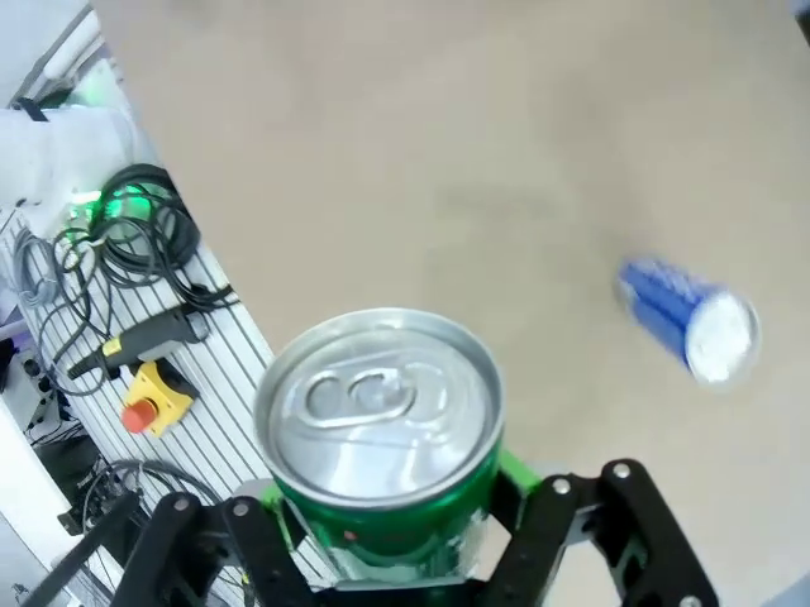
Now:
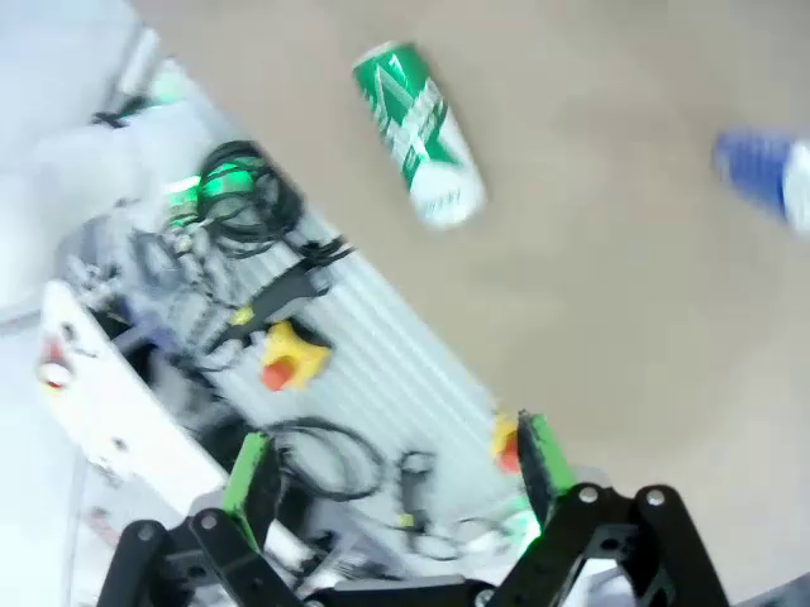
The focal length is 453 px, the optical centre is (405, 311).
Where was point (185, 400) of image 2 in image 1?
[36, 412]
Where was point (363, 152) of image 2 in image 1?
[274, 216]
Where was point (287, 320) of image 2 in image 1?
[157, 361]
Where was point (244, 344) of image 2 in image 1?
[110, 376]
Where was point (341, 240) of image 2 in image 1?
[227, 290]
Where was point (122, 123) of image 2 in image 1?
[42, 116]
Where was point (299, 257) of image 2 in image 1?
[181, 299]
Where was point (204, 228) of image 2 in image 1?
[93, 248]
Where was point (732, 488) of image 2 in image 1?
[584, 584]
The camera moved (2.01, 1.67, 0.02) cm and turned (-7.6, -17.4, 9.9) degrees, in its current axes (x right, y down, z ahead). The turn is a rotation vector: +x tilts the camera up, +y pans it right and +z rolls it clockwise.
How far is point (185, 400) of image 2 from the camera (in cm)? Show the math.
Match in image 1: (36, 412)
Lens distortion: too large to triangulate
Depth ≈ 126.3 cm
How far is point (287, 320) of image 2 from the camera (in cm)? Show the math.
Match in image 1: (157, 361)
Lens distortion: too large to triangulate
Depth ≈ 62.2 cm
